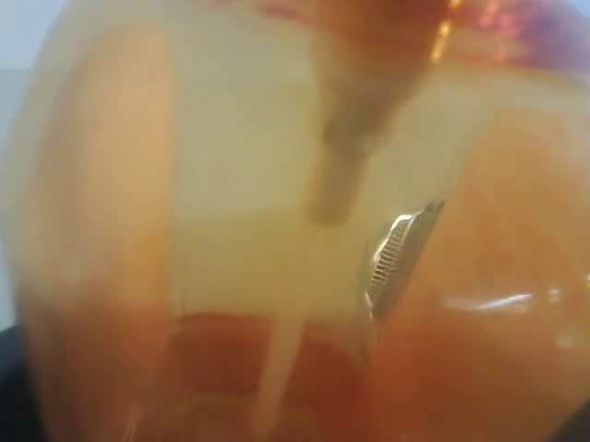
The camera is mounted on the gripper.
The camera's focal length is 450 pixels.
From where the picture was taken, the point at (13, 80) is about 462 mm away.
